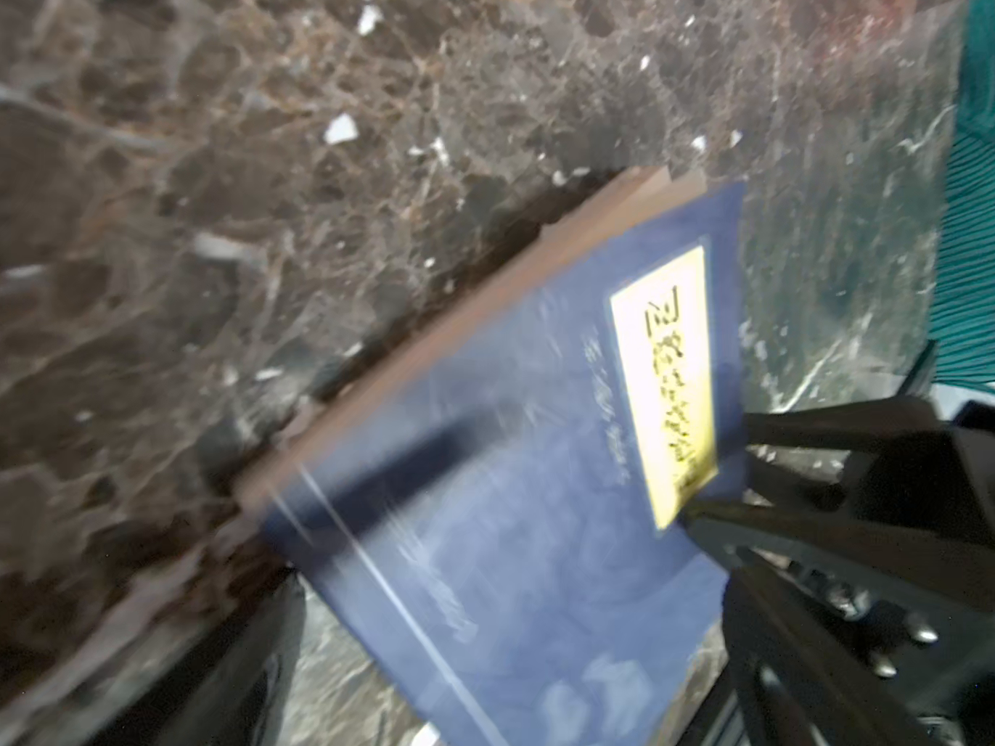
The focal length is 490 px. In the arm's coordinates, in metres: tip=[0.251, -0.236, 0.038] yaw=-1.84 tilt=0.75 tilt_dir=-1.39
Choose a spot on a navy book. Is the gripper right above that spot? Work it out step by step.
Navy book: at (480, 493)
Going straight down, the gripper lands at: (433, 535)
Gap right in the picture ≈ 0.013 m
Gap up in the picture ≈ 0.006 m
Picture right, in the arm's axes = (cos(yaw), sin(yaw)) = (cos(-1.84), sin(-1.84)) = (-0.266, -0.964)
Picture up, in the arm's axes = (-sin(yaw), cos(yaw)) = (0.964, -0.266)
Move = gap right · picture right + gap up · picture up = 0.013 · (-0.266, -0.964) + 0.006 · (0.964, -0.266) = (0.002, -0.014) m
Target = tip + move = (0.251, -0.236) + (0.002, -0.014) = (0.253, -0.250) m
Distance to move = √(0.002² + (-0.014)²) = 0.014 m
Lined up (within 0.02 m)? 0.014 < 0.02, so yes
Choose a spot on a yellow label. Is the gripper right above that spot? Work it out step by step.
Yellow label: at (660, 305)
Going straight down, the gripper lands at: (433, 535)
Gap right in the picture ≈ 0.069 m
Gap up in the picture ≈ 0.045 m
Picture right, in the arm's axes = (cos(yaw), sin(yaw)) = (cos(-1.84), sin(-1.84)) = (-0.266, -0.964)
Picture up, in the arm's axes = (-sin(yaw), cos(yaw)) = (0.964, -0.266)
Move = gap right · picture right + gap up · picture up = 0.069 · (-0.266, -0.964) + 0.045 · (0.964, -0.266) = (0.025, -0.078) m
Target = tip + move = (0.251, -0.236) + (0.025, -0.078) = (0.276, -0.314) m
Distance to move = √(0.025² + (-0.078)²) = 0.082 m
Lined up (within 0.02 m)? 0.082 ≥ 0.02, so no
